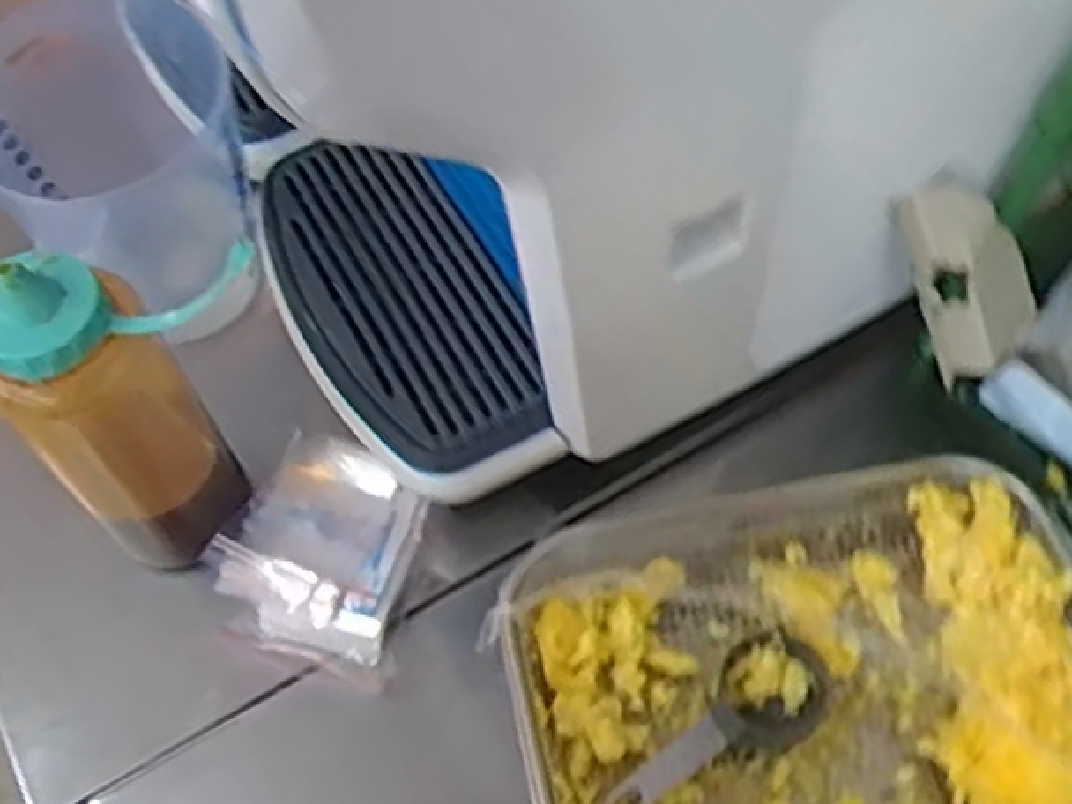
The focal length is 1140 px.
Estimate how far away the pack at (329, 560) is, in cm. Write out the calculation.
Opposite edges: (355, 443), (276, 653)
Physical size ≈ 12.7 cm
Size in pixels = √((355 - 276)² + (653 - 443)²) = 224 px
Depth = focal length × physical size / size in pixels = 1140 × 12.7 / 224 = 64.6 cm
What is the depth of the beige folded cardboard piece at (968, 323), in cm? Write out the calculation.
Opposite edges: (930, 184), (987, 375)
Physical size ≈ 10.3 cm
Size in pixels = √((987 - 930)² + (375 - 184)²) = 199 px
Depth = focal length × physical size / size in pixels = 1140 × 10.3 / 199 = 59.0 cm
